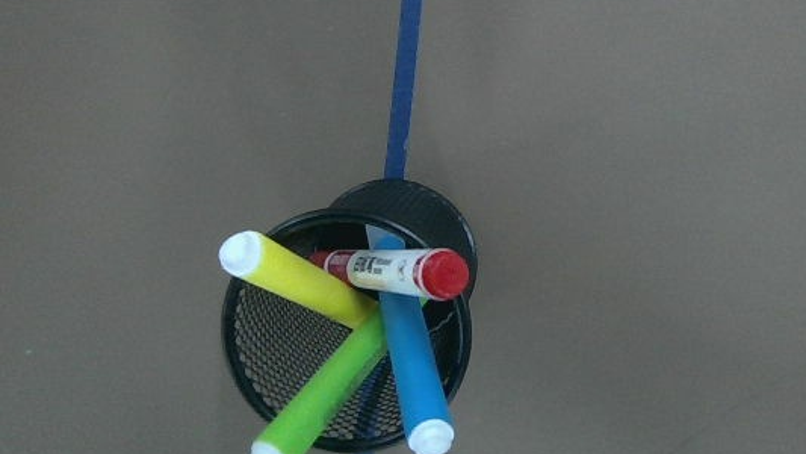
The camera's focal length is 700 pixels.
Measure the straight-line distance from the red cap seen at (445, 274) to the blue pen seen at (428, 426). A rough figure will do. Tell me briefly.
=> Around 2 inches, point to point.
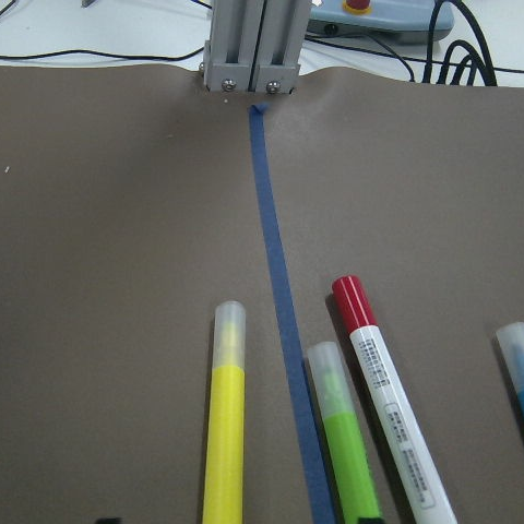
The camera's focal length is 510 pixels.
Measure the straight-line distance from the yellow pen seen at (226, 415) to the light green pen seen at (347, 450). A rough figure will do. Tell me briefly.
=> Around 2 inches, point to point.
